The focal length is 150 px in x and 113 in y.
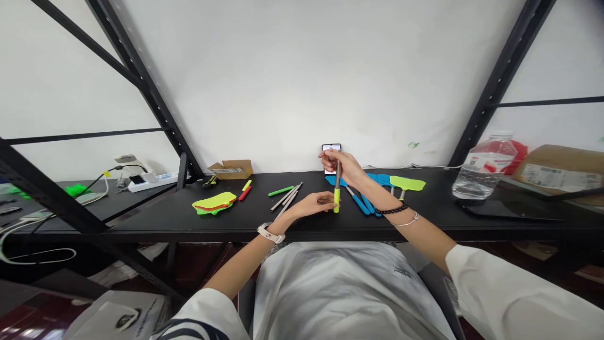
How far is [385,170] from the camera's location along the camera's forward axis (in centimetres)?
67.1

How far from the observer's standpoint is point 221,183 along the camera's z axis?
642mm

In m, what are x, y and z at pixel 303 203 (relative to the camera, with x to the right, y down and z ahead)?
(-0.004, 0.094, 0.327)

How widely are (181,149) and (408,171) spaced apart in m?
0.994

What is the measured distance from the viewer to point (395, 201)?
27.1cm

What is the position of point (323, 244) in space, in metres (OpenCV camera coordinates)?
(0.057, 0.309, 0.474)

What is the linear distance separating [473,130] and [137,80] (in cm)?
119.0

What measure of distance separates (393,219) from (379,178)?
0.306 metres

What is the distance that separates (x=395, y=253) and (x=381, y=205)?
0.307 m

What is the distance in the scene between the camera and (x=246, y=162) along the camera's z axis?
673mm

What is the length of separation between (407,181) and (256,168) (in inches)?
24.35

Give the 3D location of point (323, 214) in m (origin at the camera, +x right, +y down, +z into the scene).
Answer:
(0.050, 0.157, 0.403)

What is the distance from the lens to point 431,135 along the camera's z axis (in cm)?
59.8

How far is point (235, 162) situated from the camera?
2.224 feet

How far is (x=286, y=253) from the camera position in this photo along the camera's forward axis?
1.402 ft

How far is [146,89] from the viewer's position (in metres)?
0.516

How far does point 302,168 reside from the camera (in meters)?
0.699

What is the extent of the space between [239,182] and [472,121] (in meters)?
0.927
